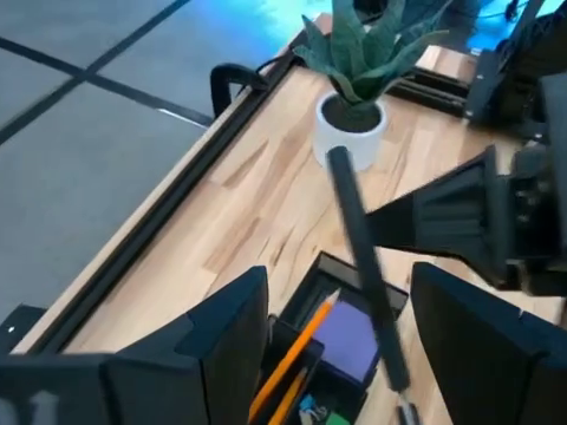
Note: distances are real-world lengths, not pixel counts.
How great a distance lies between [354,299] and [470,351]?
361 mm

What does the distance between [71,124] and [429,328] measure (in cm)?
202.6

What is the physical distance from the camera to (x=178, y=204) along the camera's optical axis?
502mm

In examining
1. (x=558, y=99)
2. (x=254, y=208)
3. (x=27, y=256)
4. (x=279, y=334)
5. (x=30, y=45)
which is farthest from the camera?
(x=30, y=45)

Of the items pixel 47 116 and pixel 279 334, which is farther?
pixel 47 116

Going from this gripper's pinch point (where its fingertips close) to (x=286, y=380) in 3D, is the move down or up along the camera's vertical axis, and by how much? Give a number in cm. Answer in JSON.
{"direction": "down", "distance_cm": 11.9}

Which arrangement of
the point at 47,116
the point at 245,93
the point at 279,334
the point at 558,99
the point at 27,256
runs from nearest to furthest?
the point at 558,99 → the point at 279,334 → the point at 245,93 → the point at 27,256 → the point at 47,116

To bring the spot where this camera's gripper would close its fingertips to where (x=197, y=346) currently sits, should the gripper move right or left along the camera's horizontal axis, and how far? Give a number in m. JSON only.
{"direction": "left", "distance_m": 0.031}

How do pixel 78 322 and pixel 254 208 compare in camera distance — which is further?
pixel 254 208

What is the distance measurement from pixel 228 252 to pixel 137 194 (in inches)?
48.41

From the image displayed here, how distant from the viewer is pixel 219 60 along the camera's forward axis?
83.12 inches

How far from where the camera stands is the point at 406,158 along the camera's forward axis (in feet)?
1.834

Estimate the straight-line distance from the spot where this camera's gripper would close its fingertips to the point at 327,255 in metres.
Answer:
0.304

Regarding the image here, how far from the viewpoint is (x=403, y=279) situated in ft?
1.466

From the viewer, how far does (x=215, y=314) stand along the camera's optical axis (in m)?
0.075

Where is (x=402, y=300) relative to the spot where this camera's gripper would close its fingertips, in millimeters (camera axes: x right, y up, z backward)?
(104, -70, -273)

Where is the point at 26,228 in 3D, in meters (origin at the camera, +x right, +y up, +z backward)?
(-0.953, -0.060, -1.476)

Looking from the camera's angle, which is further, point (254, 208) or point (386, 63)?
point (254, 208)

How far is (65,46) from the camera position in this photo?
2.150 metres

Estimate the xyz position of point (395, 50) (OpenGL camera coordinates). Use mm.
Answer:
(127, 185, -428)

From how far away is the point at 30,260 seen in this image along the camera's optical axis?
1.401m

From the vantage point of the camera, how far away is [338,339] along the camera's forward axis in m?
0.394

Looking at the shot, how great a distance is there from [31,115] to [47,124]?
0.369ft

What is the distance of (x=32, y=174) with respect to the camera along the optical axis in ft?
5.337

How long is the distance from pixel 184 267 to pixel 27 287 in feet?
3.865

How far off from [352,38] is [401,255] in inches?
10.19

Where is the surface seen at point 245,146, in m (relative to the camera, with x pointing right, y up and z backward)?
(-0.055, 0.096, -0.567)
